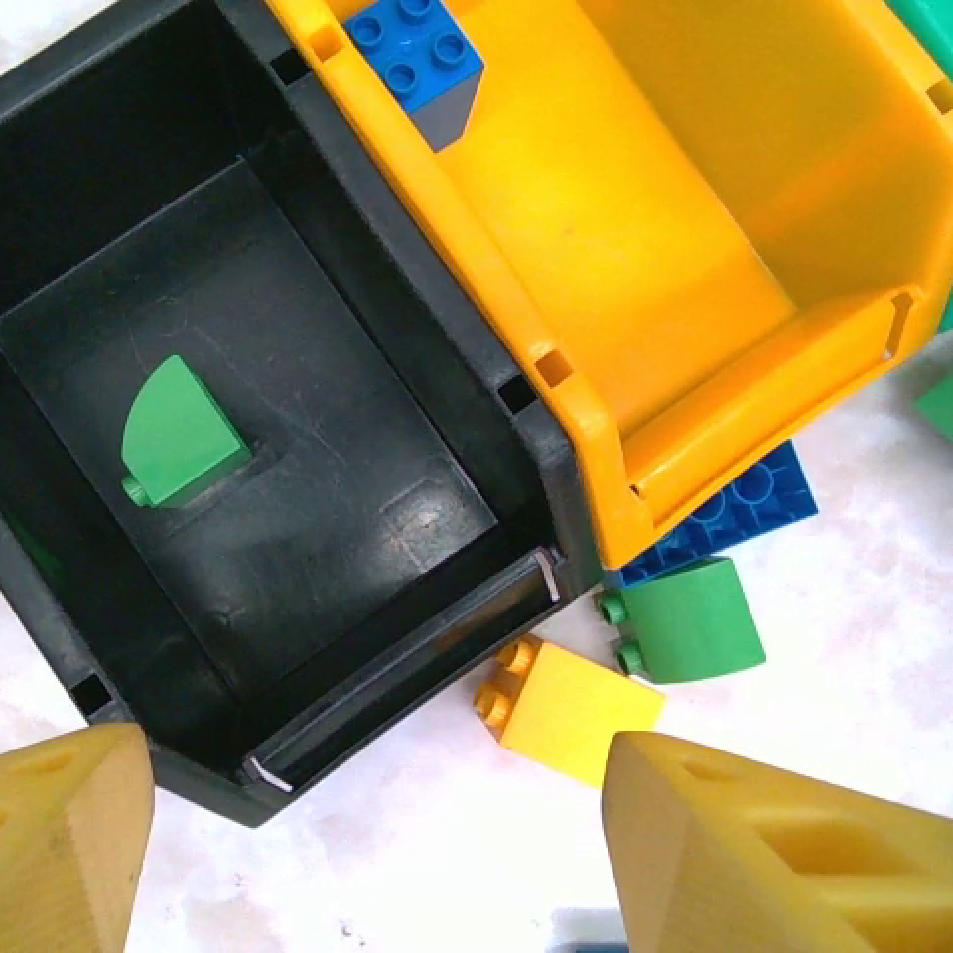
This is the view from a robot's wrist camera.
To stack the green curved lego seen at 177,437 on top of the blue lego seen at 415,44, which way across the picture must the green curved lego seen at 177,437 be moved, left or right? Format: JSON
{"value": "right"}
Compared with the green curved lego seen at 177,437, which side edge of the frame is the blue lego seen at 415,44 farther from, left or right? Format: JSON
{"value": "left"}
